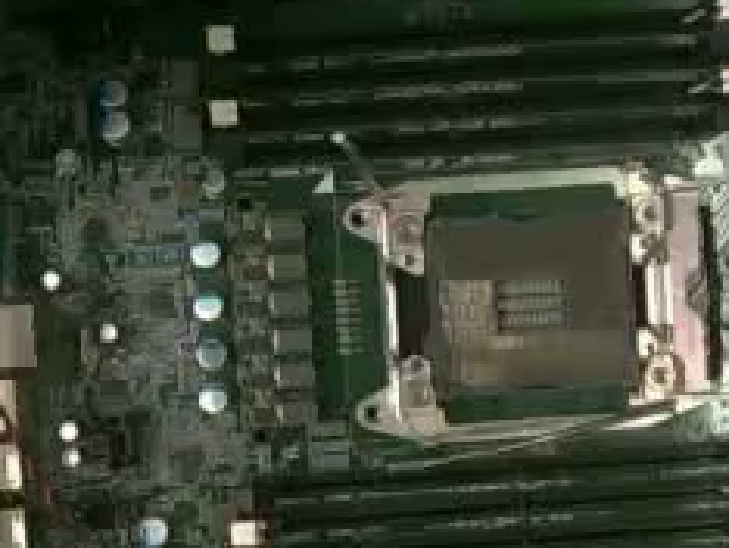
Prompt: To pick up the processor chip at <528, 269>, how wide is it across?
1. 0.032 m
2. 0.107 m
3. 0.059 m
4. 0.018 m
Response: 3.

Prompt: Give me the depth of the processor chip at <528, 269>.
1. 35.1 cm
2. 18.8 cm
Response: 1.

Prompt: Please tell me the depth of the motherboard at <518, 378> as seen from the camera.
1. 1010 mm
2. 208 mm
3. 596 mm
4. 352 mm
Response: 4.

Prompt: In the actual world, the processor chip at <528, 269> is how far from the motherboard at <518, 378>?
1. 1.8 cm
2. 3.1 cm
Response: 2.

